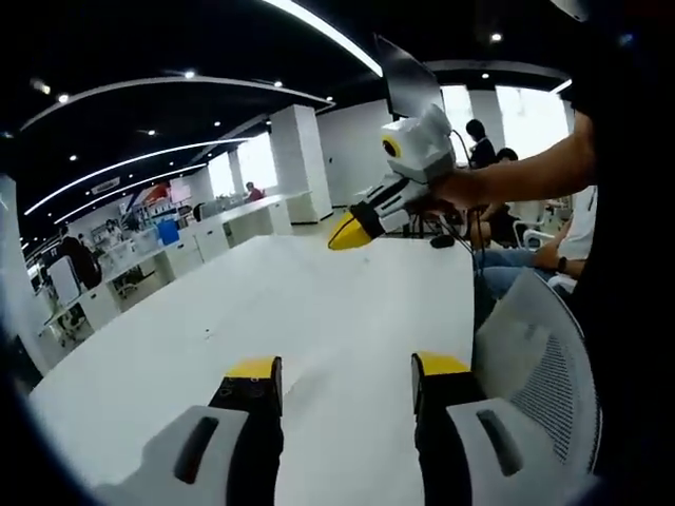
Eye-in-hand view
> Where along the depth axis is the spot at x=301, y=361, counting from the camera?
15.2 inches
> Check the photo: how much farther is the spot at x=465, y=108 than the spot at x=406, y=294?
111.6 inches
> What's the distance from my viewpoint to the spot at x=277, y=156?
168.9 inches
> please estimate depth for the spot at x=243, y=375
3.1 inches
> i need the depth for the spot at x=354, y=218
10.1 inches
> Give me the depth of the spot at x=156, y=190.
184.9 inches
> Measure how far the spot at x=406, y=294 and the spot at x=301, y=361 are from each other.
11.9 inches
